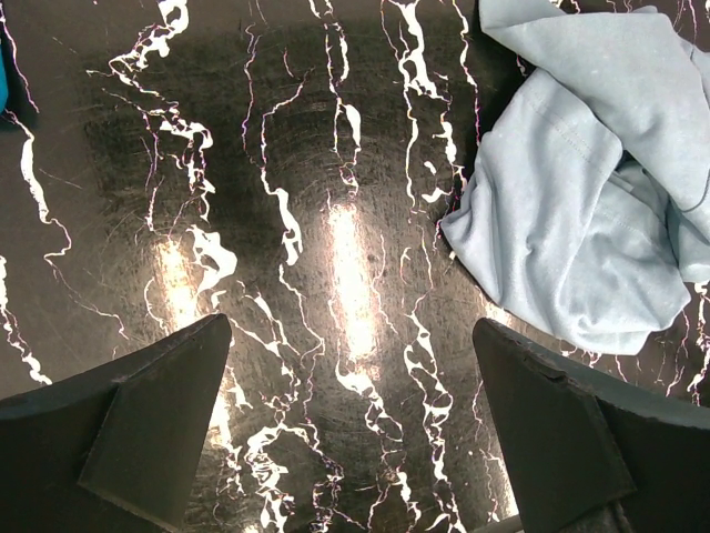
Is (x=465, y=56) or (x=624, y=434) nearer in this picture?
(x=624, y=434)

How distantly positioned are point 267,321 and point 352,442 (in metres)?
0.121

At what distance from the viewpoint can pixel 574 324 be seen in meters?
0.346

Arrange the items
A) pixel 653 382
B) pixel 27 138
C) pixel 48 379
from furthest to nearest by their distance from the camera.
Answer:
pixel 653 382, pixel 48 379, pixel 27 138

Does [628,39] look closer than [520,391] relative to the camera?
No

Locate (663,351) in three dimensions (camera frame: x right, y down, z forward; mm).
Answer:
(295, 78, 411)

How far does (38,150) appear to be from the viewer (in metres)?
0.249

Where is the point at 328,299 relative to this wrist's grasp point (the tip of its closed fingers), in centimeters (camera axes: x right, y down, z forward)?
(-1.8, 0.1, 16.3)

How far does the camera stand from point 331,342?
319 mm

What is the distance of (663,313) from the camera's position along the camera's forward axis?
0.344m

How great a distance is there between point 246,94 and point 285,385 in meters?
0.201

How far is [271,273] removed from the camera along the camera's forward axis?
29.8 cm

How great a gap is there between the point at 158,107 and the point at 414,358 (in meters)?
0.249

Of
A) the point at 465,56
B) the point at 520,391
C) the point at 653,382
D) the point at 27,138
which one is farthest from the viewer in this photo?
the point at 653,382

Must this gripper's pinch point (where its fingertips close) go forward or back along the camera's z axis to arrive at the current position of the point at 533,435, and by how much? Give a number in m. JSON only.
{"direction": "back", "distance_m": 0.047}

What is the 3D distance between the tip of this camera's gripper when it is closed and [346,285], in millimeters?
165

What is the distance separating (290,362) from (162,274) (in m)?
0.106

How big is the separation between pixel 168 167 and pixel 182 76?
0.056 m

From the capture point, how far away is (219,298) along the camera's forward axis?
0.292 meters

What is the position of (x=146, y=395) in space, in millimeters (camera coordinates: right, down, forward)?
(-45, 27, 92)

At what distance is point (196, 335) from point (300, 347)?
0.196 m

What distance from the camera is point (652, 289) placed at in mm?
344

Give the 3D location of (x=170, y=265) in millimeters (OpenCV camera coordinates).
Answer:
(-121, -3, 280)

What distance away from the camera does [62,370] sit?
0.274 metres

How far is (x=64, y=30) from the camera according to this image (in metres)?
0.242

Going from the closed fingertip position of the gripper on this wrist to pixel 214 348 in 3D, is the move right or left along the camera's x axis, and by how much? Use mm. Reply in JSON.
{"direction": "left", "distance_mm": 42}

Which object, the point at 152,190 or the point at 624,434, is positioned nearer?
the point at 624,434
